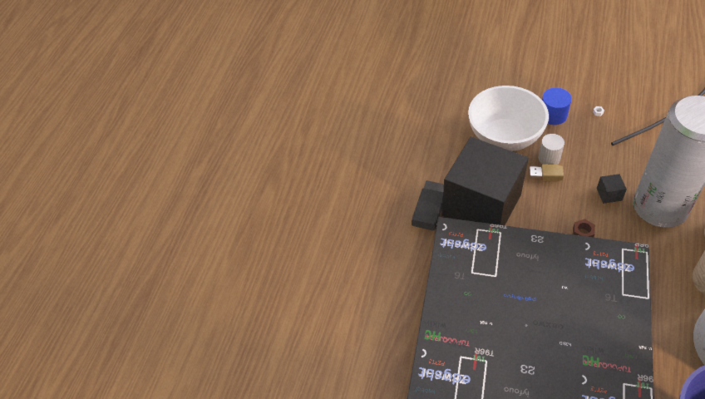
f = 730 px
Query: What's the depth to the nut at (584, 226)?
Result: approx. 71.1 cm
Query: How far is it from point (619, 185) over to the cylinder at (557, 105)?
Result: approx. 11.5 cm
Query: Is the cube at (484, 184) less than 30 cm out from the lens? Yes or no?
Result: no
Query: Depth estimate for the block at (611, 188), please.
Result: approx. 71.8 cm
Query: closer to camera: point (84, 231) or point (598, 349)?
Result: point (598, 349)
Query: Work out how far the cube at (484, 184) is from the nut at (584, 226).
Result: approx. 11.6 cm
